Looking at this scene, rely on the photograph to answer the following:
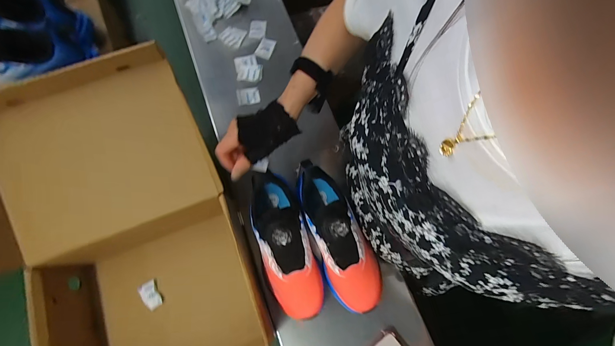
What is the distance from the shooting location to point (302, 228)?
0.44 m

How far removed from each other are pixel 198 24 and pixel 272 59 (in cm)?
17.5

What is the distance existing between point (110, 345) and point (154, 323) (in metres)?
0.07

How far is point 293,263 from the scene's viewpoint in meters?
0.45

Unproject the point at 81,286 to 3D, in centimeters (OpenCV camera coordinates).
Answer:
(-38.8, 19.4, 50.1)

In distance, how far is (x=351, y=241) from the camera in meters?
0.45

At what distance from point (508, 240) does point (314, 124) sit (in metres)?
0.46

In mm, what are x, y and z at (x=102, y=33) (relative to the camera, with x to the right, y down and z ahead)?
(-364, -249, 519)

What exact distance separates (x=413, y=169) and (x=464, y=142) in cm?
6.2

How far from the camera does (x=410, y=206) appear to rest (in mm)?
269

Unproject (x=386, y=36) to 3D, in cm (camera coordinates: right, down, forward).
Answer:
(7.0, -12.1, 25.8)

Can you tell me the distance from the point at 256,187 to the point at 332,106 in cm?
20.5

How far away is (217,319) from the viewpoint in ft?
1.70

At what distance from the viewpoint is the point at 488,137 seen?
17.6cm

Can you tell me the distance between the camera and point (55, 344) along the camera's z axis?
0.44 metres

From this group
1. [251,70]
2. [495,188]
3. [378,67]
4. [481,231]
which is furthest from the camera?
[251,70]

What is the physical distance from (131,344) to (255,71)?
547 millimetres

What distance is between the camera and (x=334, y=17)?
38.4 centimetres

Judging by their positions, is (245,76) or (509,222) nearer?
(509,222)

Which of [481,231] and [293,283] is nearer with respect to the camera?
[481,231]

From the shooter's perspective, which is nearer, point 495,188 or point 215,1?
point 495,188

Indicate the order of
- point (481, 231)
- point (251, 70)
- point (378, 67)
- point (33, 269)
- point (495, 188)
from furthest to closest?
point (251, 70) > point (33, 269) > point (378, 67) > point (481, 231) > point (495, 188)

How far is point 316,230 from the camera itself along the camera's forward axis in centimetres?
43.4
